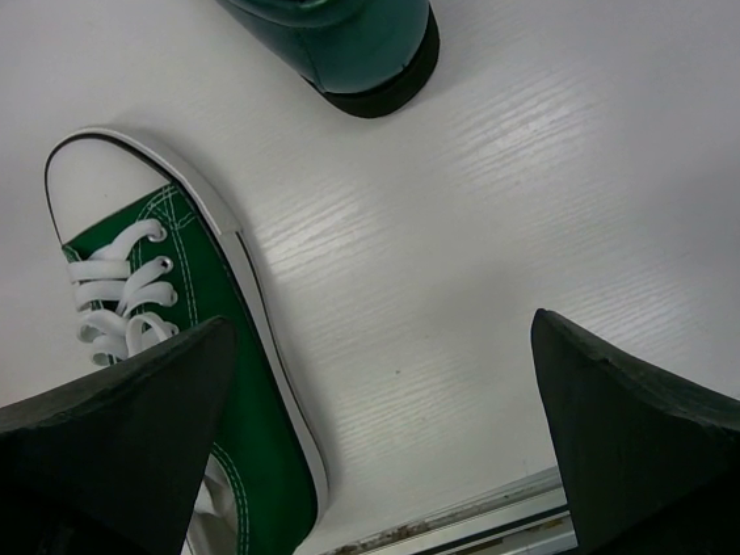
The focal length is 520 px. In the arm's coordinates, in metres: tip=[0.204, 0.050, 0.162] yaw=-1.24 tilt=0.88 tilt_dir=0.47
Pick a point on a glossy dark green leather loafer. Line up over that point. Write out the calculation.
Glossy dark green leather loafer: at (340, 9)
Going straight down, the gripper lands at: (436, 291)
Gap right in the picture: about -0.021 m
Gap up in the picture: about 0.109 m
Picture right, in the arm's axes = (cos(yaw), sin(yaw)) = (cos(-1.24), sin(-1.24)) = (0.325, -0.946)
Picture up, in the arm's axes = (-sin(yaw), cos(yaw)) = (0.946, 0.325)
Move = gap right * picture right + gap up * picture up = -0.021 * (0.325, -0.946) + 0.109 * (0.946, 0.325) = (0.096, 0.055) m
Goal = tip + move = (0.204, 0.050) + (0.096, 0.055) = (0.300, 0.105) m
Distance to move = sqrt(0.096^2 + 0.055^2) = 0.111 m
Already lined up (within 0.02 m)? 0.111 >= 0.02, so no
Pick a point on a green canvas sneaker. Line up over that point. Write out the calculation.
Green canvas sneaker: at (154, 246)
Going straight down, the gripper lands at: (436, 291)
Gap right in the picture: about -0.140 m
Gap up in the picture: about 0.027 m
Picture right, in the arm's axes = (cos(yaw), sin(yaw)) = (cos(-1.24), sin(-1.24)) = (0.325, -0.946)
Picture up, in the arm's axes = (-sin(yaw), cos(yaw)) = (0.946, 0.325)
Move = gap right * picture right + gap up * picture up = -0.140 * (0.325, -0.946) + 0.027 * (0.946, 0.325) = (-0.020, 0.141) m
Goal = tip + move = (0.204, 0.050) + (-0.020, 0.141) = (0.184, 0.191) m
Distance to move = sqrt((-0.020)^2 + 0.141^2) = 0.142 m
Already lined up (within 0.02 m)? 0.142 >= 0.02, so no
